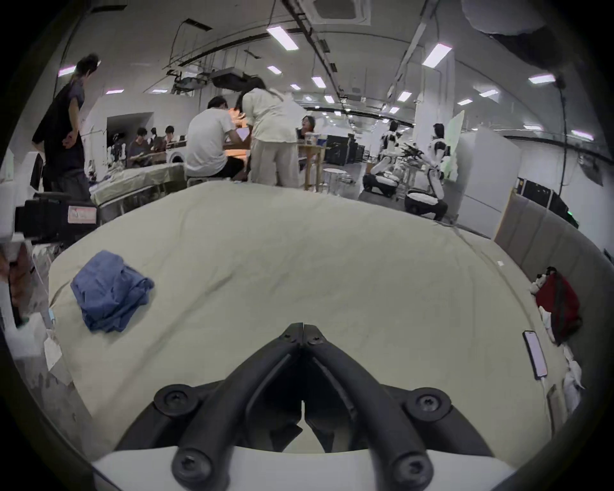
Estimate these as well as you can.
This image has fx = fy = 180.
the surface at [278, 334] camera range (meters) = 0.26
viewer distance to the surface at [372, 125] (meters) = 5.87
depth to the surface at [325, 247] (meters) = 0.49
